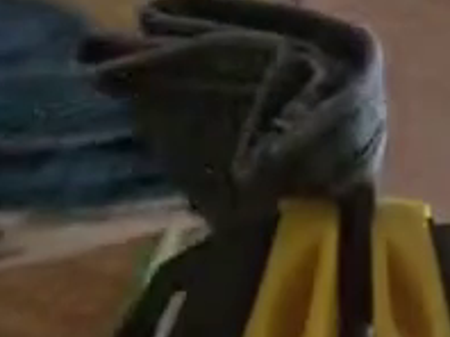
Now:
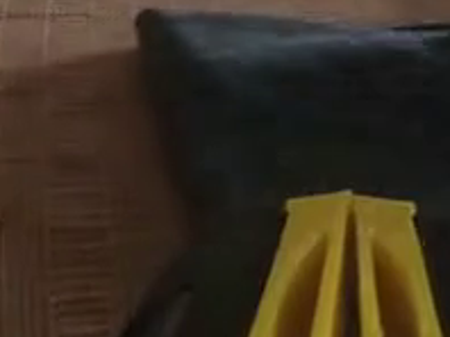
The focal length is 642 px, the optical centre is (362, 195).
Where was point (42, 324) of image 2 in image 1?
out of view
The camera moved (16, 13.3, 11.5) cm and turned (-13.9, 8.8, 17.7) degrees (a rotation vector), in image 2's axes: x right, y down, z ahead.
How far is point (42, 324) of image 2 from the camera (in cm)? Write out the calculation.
Match in image 1: out of view, so can't triangulate
Depth ~ 28.6 cm
